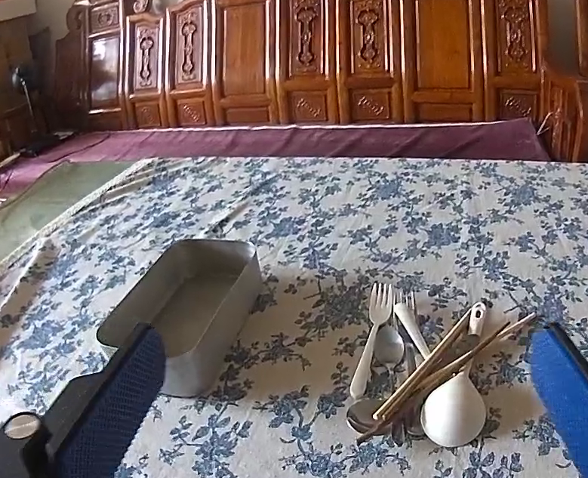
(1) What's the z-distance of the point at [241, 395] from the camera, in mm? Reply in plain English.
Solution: 428 millimetres or so.
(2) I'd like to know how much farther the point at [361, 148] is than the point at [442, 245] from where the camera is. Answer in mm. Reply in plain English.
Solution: It's 682 millimetres deeper.
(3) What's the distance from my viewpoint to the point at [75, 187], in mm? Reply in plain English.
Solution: Roughly 999 millimetres from the viewpoint.
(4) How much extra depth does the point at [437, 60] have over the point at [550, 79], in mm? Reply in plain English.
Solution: Estimated 251 millimetres.
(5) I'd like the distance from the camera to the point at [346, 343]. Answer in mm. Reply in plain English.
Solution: Its depth is about 472 millimetres.
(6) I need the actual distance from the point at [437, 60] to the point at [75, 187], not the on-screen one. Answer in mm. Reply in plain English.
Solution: Approximately 1134 millimetres.
